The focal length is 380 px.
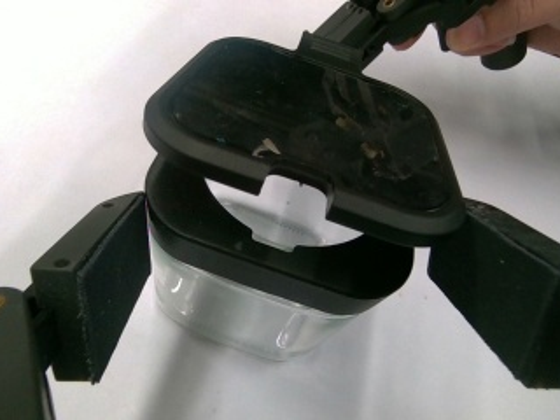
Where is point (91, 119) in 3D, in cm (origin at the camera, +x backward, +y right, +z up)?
(-20.5, -10.5, 5.1)

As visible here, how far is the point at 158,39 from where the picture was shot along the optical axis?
25.5 cm

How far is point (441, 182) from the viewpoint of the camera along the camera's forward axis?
0.278 ft

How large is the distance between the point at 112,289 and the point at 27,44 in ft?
0.74

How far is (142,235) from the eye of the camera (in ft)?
0.30

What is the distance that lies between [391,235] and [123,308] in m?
0.06

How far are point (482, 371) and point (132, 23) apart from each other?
294mm

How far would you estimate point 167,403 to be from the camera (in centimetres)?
14.0

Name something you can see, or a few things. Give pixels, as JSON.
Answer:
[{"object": "black lid", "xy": [301, 132]}, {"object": "clear container", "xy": [249, 307]}]

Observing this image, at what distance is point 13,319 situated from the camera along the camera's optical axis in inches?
2.26

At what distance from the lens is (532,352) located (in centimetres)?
7.5

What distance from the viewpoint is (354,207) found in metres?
0.08

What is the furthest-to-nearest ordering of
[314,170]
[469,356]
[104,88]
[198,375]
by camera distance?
[104,88] > [469,356] > [198,375] > [314,170]

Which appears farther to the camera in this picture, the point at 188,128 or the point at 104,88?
the point at 104,88

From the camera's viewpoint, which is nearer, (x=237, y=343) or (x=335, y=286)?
(x=335, y=286)

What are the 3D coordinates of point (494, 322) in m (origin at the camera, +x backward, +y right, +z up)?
(-0.083, 0.045, -0.024)

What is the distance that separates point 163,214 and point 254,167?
0.084 feet

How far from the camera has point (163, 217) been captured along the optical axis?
0.279ft
